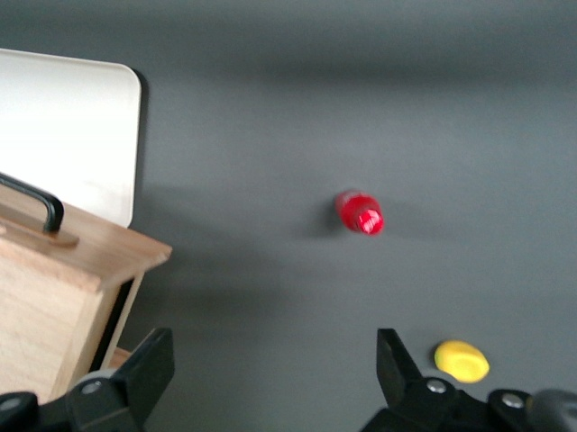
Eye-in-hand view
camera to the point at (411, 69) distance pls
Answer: About 20.8 inches.
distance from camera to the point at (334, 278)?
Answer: The point at (334, 278) sits about 22.8 inches away.
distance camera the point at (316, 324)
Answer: Close to 23.2 inches.
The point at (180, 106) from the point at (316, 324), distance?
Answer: About 16.6 inches.
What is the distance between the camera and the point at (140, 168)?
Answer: It's 22.0 inches away.
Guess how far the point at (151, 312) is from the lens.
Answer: I'd say 23.4 inches.
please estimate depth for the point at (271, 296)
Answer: 23.0 inches or so.
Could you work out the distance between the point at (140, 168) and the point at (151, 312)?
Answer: About 9.7 inches.
